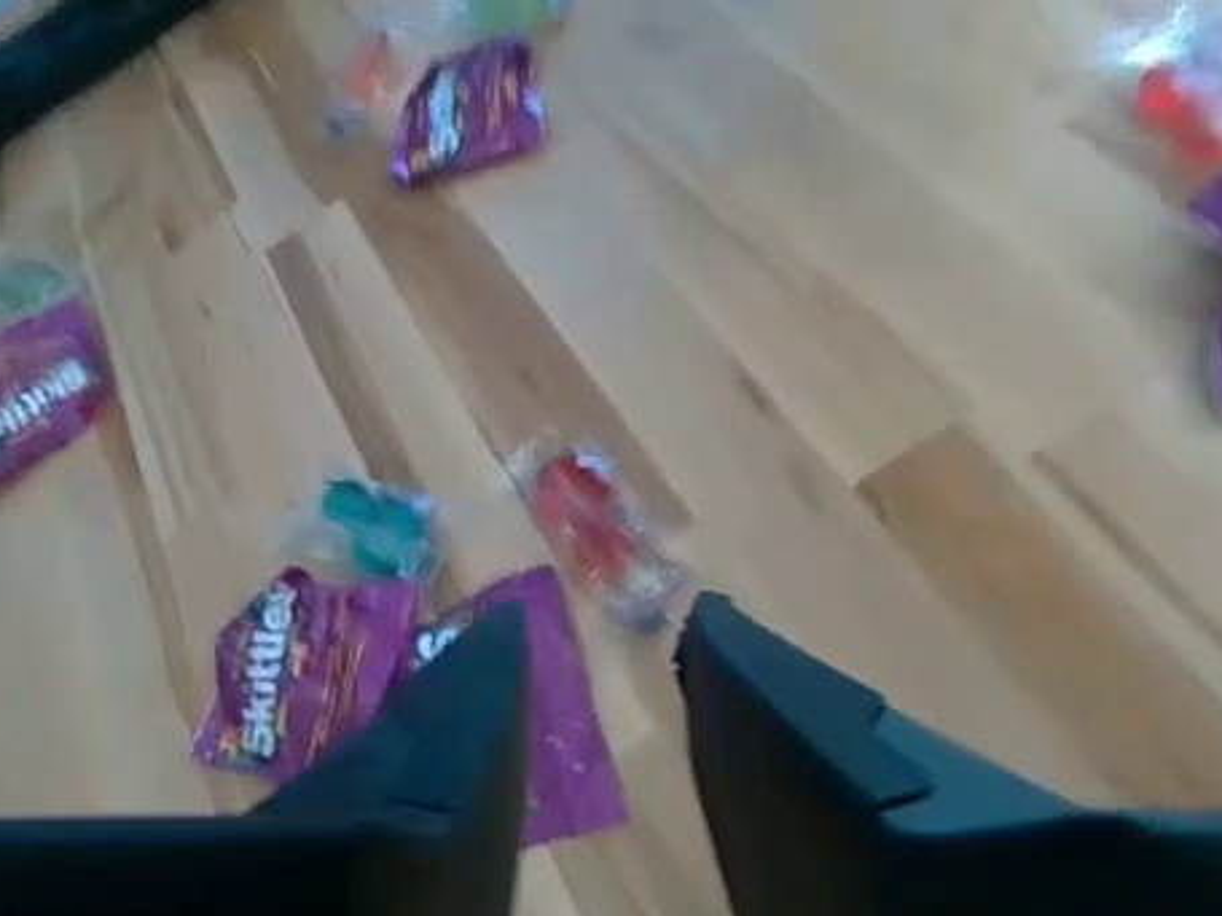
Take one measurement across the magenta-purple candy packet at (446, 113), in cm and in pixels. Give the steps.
Actual span: about 6.6 cm
Edge pixels: (397, 127), (535, 90)
Span in the image = sqrt((535 - 397)^2 + (127 - 90)^2) = 143 px
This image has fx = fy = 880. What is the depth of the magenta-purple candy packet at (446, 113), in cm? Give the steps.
Depth = focal length * actual span / span in the image = 880 * 6.6 / 143 = 40.6 cm
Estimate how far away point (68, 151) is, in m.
0.503
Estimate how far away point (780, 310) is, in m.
0.300
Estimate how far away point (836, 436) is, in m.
0.273
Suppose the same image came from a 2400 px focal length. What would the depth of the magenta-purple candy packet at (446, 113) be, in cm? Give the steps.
Depth = focal length * actual span / span in the image = 2400 * 6.6 / 143 = 110.8 cm
